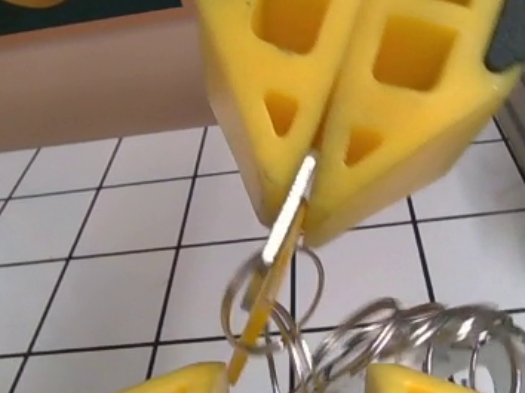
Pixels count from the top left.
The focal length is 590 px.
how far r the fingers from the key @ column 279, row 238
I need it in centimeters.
2.8 cm
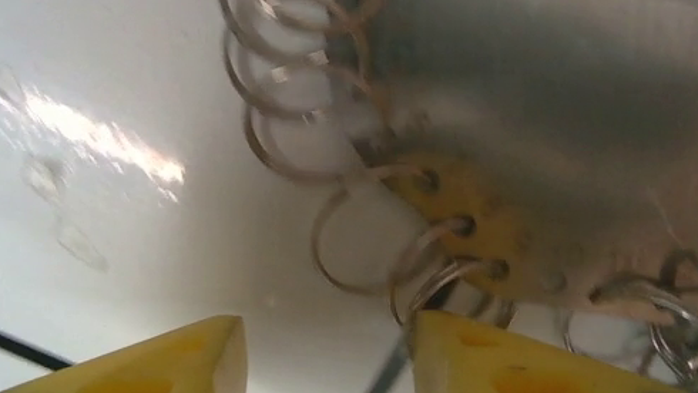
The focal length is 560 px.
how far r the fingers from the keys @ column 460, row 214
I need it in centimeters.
3.1 cm
